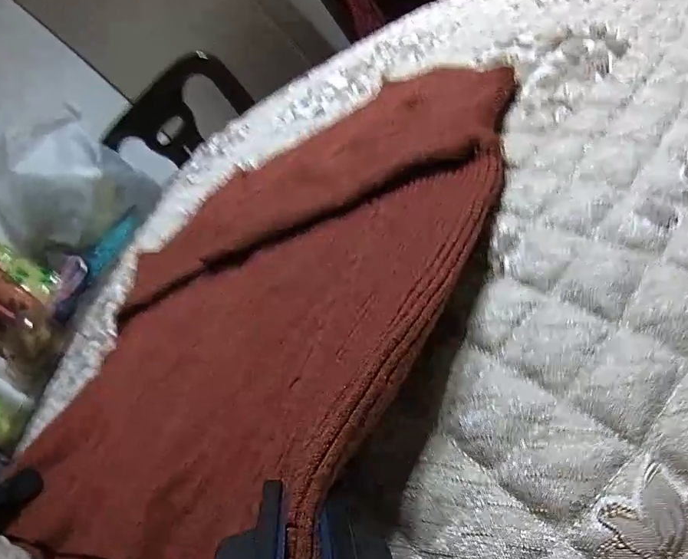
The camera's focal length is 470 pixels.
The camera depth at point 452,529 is 116 mm.
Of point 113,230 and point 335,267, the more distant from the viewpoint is point 113,230.
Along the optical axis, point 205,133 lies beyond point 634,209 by 852 mm.
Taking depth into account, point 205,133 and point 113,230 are 300 mm apart.
